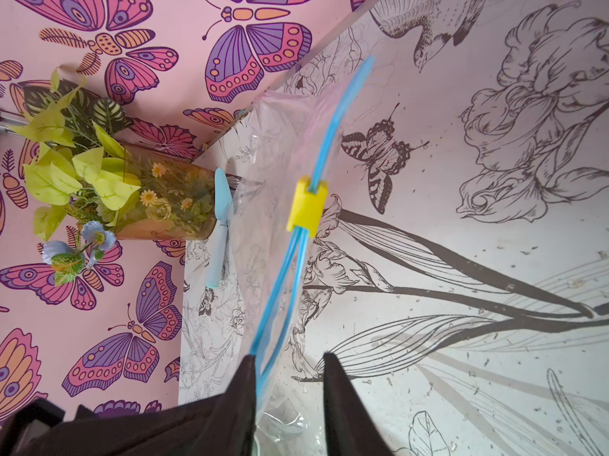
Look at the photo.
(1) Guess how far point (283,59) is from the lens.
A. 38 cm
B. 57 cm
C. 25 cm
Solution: A
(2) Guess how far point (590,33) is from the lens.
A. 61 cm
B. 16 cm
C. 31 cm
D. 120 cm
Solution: B
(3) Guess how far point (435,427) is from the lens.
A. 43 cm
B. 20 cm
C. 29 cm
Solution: B
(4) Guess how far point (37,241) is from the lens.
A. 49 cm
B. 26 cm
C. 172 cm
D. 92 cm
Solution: A
